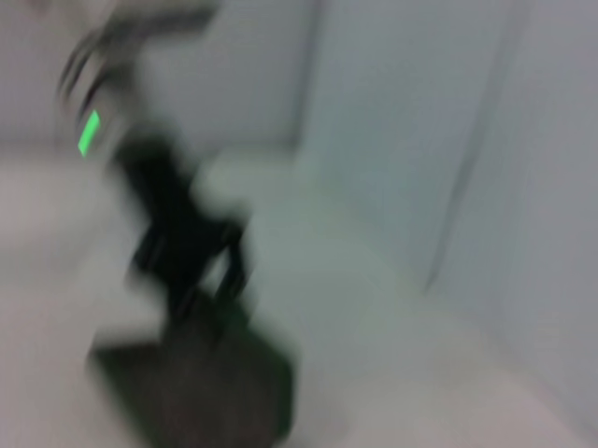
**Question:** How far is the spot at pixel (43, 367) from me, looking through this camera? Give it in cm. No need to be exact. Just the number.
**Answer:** 43

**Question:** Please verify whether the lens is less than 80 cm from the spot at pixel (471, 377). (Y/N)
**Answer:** Y.

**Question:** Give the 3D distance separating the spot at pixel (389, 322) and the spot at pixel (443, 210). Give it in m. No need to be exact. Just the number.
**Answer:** 0.16

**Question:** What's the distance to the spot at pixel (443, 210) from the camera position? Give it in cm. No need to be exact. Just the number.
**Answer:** 63

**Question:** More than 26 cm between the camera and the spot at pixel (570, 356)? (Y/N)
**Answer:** Y.

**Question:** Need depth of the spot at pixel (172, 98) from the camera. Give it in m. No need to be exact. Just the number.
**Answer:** 0.80

